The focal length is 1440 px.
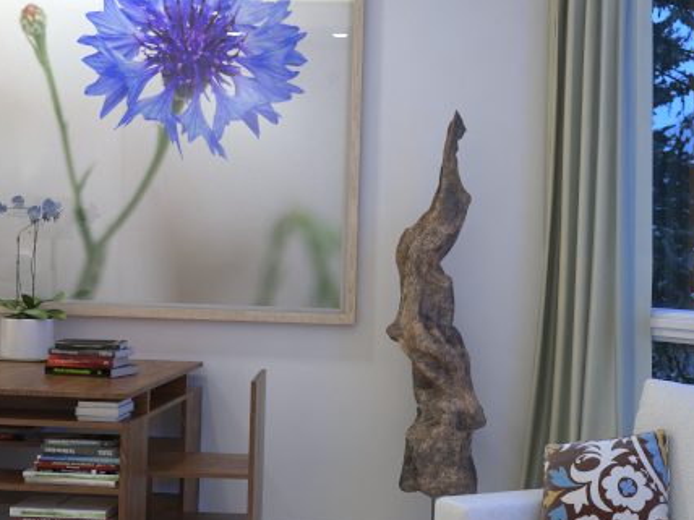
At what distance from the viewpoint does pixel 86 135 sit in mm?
4557

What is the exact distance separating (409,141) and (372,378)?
2.44 feet

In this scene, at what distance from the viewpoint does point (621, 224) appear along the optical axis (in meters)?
4.08

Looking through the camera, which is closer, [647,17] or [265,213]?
[647,17]

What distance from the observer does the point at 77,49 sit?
456cm

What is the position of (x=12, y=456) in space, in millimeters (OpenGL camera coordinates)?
(-1062, -621, -4612)

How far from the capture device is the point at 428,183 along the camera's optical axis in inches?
175

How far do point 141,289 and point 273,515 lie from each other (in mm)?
821

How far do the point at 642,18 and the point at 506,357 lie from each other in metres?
1.11

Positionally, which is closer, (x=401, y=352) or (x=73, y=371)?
(x=73, y=371)

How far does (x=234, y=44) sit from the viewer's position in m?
4.50

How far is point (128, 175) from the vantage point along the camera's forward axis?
454cm

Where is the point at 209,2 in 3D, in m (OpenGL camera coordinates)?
(-0.43, 0.81, -4.51)

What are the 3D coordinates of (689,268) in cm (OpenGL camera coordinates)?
(98, -2, -409)

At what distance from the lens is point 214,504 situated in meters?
4.54

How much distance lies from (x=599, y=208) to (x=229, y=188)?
116 cm

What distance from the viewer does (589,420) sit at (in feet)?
13.6

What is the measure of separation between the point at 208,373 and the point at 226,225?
47cm

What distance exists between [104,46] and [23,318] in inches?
35.2

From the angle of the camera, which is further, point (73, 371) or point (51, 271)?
point (51, 271)

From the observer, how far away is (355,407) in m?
4.49
